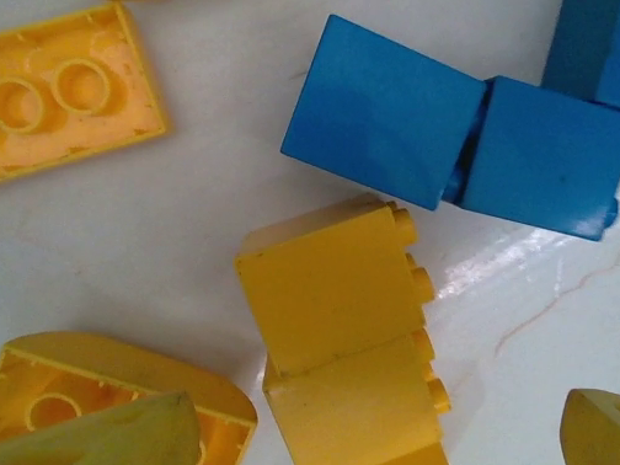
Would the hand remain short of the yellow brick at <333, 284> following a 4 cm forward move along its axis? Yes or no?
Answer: No
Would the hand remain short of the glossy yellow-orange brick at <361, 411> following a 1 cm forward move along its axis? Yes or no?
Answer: Yes
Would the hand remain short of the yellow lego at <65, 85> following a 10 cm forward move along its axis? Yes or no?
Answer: No
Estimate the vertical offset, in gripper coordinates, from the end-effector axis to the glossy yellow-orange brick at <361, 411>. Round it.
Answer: Go 2 cm down.
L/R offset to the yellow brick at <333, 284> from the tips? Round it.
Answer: 1 cm to the left, more or less.
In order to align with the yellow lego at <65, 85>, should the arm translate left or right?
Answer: Left, I think.
